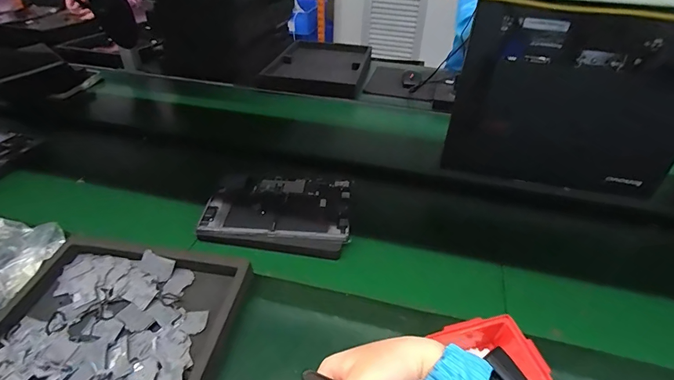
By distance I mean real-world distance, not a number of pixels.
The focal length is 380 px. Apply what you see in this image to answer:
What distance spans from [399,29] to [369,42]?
0.237 meters

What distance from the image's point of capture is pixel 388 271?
0.589 meters

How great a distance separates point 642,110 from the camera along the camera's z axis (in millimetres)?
589

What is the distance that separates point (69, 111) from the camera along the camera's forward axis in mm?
1020

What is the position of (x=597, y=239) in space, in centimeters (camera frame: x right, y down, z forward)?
(49.7, 9.5, 72.4)

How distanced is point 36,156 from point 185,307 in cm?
56.0

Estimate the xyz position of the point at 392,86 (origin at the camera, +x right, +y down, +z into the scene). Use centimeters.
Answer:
(16.6, -30.7, 112.4)

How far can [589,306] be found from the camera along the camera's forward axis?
539mm

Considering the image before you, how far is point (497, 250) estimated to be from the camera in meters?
0.821

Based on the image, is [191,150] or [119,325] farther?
[191,150]

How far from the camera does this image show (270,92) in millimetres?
1085

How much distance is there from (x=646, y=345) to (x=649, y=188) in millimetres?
302

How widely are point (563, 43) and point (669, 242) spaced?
422 mm

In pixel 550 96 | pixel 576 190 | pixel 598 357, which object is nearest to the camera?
pixel 598 357

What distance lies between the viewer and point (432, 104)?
1.032m

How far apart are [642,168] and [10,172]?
1186 millimetres

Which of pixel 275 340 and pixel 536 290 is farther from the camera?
pixel 536 290

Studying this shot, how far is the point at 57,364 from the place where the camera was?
441 millimetres

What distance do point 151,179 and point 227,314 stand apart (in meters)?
0.519

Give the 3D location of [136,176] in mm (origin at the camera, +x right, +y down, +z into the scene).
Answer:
(-459, -30, 866)

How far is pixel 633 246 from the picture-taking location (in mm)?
707

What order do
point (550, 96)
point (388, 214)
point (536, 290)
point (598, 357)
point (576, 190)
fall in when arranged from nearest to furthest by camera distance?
point (598, 357)
point (536, 290)
point (550, 96)
point (576, 190)
point (388, 214)

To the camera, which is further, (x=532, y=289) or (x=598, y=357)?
(x=532, y=289)
